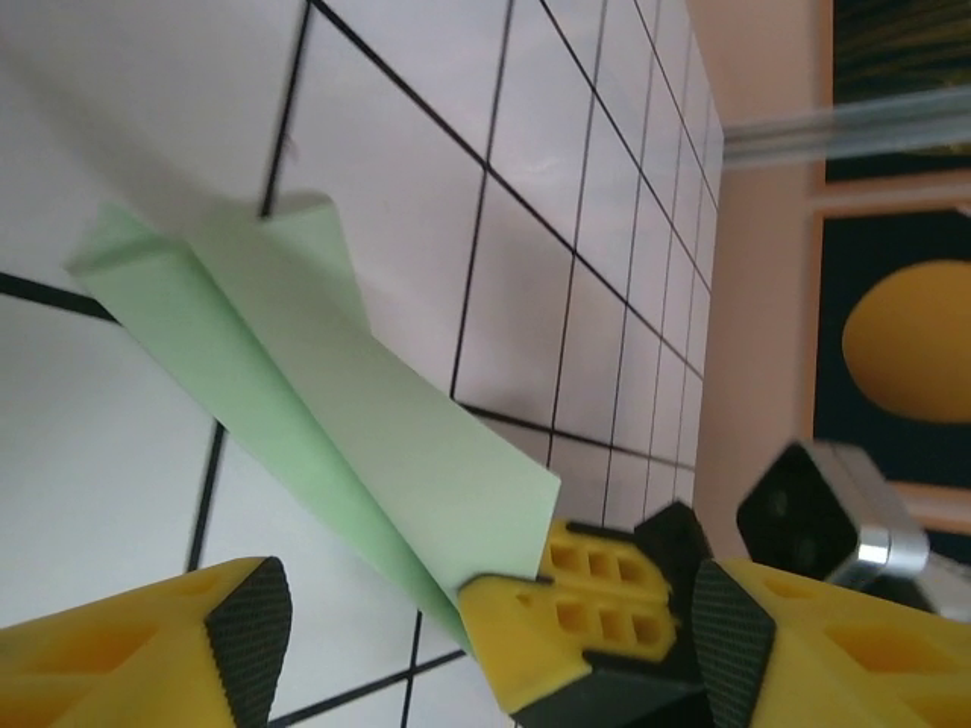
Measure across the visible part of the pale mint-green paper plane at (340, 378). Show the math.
True size: about 12.8 cm
Edges: (192, 230), (535, 572)
Apparent size = sqrt((535 - 192)^2 + (572 - 230)^2) = 484 px
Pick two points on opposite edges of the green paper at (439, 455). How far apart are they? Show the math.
True size: about 11.8 cm
Edges: (277, 238), (531, 577)
Apparent size = sqrt((531 - 277)^2 + (577 - 238)^2) = 424 px
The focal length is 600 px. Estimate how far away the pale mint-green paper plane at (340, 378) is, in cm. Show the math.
Distance from the camera = focal length * true size / apparent size = 600 * 12.8 / 484 = 15.9 cm
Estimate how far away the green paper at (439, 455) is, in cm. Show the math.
Distance from the camera = focal length * true size / apparent size = 600 * 11.8 / 424 = 16.7 cm
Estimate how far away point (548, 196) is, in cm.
30.3
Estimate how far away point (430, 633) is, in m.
0.231
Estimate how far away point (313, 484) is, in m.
0.172
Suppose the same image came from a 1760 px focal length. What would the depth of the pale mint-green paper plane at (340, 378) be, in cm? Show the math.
Distance from the camera = focal length * true size / apparent size = 1760 * 12.8 / 484 = 46.5 cm
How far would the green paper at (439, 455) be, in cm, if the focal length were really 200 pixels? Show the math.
Distance from the camera = focal length * true size / apparent size = 200 * 11.8 / 424 = 5.6 cm
